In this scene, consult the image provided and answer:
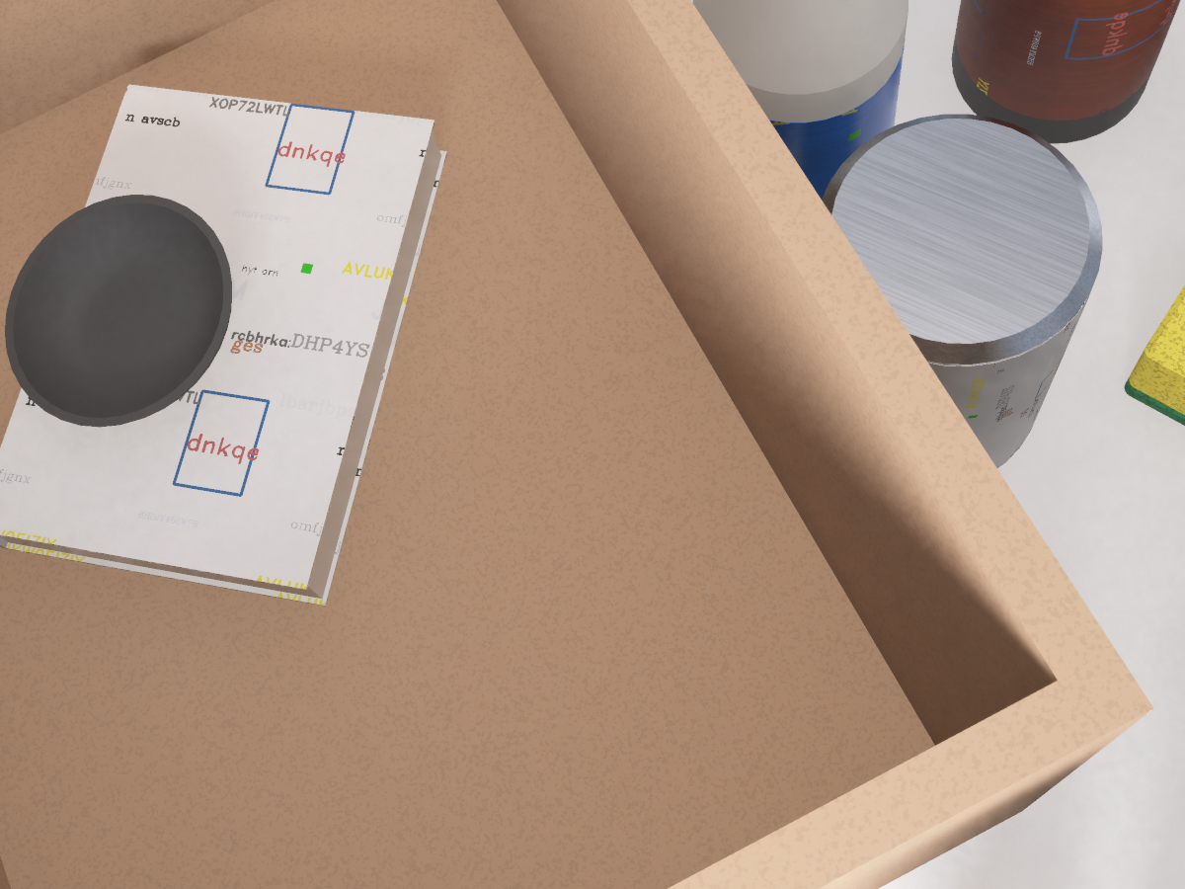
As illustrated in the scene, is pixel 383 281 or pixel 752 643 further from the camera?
pixel 383 281

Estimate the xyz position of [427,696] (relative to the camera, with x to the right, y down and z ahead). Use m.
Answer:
(-0.052, 0.080, 0.474)

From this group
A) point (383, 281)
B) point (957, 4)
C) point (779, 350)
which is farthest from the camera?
point (957, 4)

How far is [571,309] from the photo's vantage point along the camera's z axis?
51.4cm

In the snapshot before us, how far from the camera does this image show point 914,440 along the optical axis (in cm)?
30.9

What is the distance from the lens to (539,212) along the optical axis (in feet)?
1.735

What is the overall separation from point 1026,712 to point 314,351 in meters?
0.285

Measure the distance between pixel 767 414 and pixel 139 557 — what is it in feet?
0.671

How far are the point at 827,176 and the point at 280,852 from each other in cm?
26.9

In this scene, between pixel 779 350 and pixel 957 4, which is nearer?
pixel 779 350

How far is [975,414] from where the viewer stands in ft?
1.360

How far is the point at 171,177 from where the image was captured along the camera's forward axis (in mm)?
527

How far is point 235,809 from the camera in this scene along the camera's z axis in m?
0.469

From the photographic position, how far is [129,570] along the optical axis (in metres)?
0.500

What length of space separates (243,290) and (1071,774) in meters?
0.307

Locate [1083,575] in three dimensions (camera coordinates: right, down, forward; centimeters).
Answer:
(15.3, 4.1, 46.5)

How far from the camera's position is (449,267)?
52.6cm
